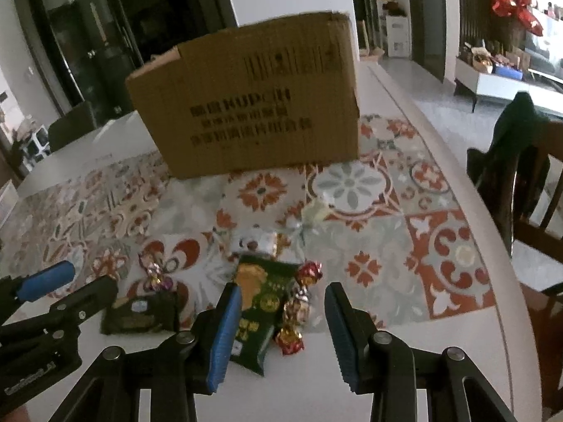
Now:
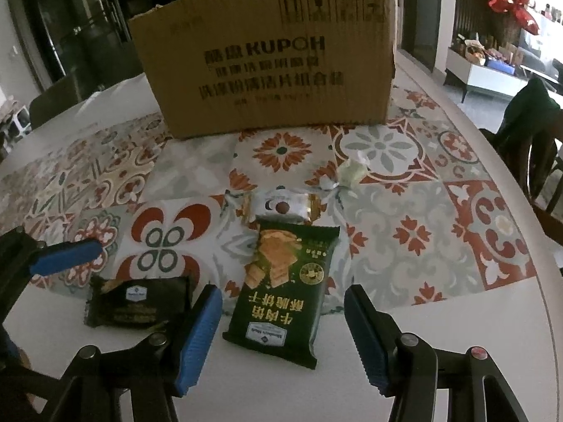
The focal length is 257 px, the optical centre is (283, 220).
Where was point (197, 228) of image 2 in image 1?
[189, 259]
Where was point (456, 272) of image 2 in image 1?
[401, 303]
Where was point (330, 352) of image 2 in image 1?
[278, 363]
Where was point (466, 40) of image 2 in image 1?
[473, 48]
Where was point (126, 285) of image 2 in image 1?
[132, 301]
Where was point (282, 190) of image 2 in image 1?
[256, 229]
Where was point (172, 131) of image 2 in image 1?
[172, 172]
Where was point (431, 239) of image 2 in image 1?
[380, 272]
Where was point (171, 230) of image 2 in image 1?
[169, 260]
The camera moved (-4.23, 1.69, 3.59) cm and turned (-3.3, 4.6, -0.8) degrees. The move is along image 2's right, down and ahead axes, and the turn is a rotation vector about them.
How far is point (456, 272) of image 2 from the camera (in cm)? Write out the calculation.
Same point in image 1: (401, 303)
Lens distortion: too large to triangulate
Depth ≈ 13.7 cm
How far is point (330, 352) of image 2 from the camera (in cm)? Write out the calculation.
Same point in image 1: (278, 363)
Lens distortion: too large to triangulate
Depth ≈ 12.3 cm
